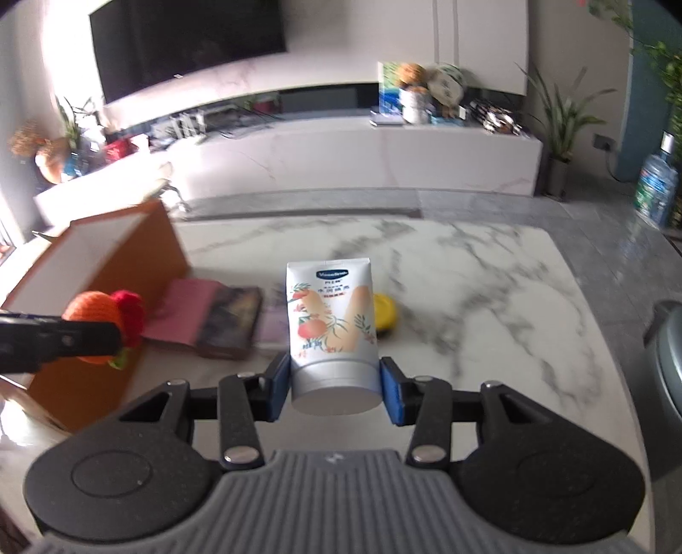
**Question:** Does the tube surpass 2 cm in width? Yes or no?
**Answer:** yes

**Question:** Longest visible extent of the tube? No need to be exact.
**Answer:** approx. 7 cm

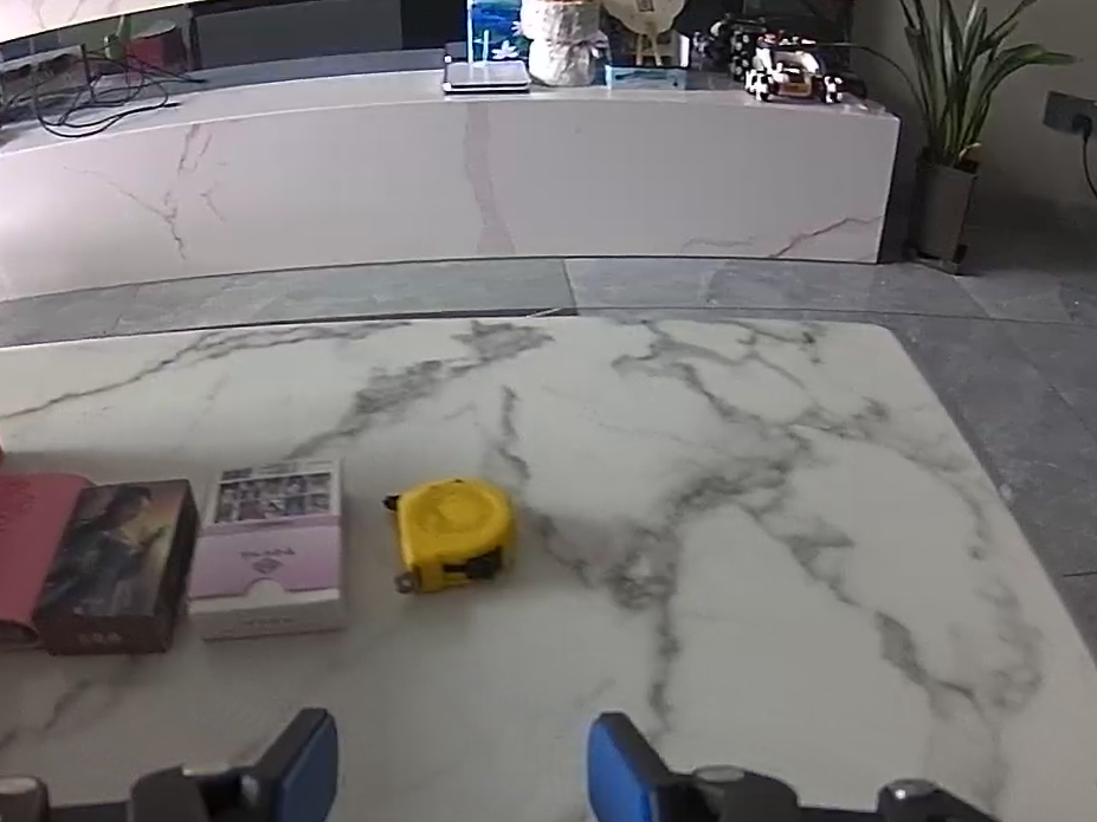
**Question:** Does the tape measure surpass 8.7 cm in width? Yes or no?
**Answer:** no

